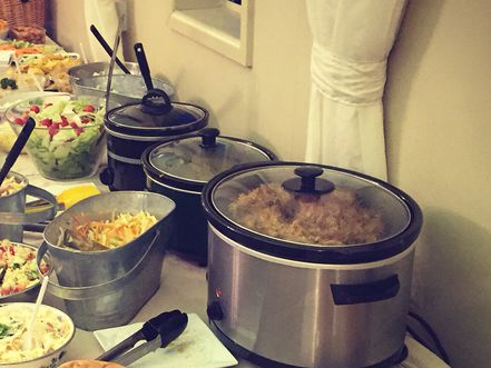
How far from the camera would you say the slow cooker black lid at (322, 173) is? Use feet. Use a full sentence.

The camera is separated from the slow cooker black lid at (322, 173) by 6.0 ft.

Range to the slow cooker glass lid at (311, 210)? Use feet. Use a full sentence.

The slow cooker glass lid at (311, 210) sits 5.8 ft from the camera.

I'm checking: the stainless steel slow cooker at (308, 267) further than 8 ft from the camera? Answer yes or no.

no

Which one is closer up, the surface at (369, 126) or the surface at (206, 88)? Use a full sentence.

In this photo, of the surface at (369, 126) and the surface at (206, 88), the one closer to the camera is the surface at (369, 126).

The surface at (283, 271) is how far from the camera? Use feet. Use a full sentence.

In camera coordinates, the surface at (283, 271) has a depth of 5.5 ft.

At what distance from the camera does the surface at (438, 21) appear? Use feet. Use a full sentence.

From where the picture was taken, the surface at (438, 21) is about 5.9 ft away.

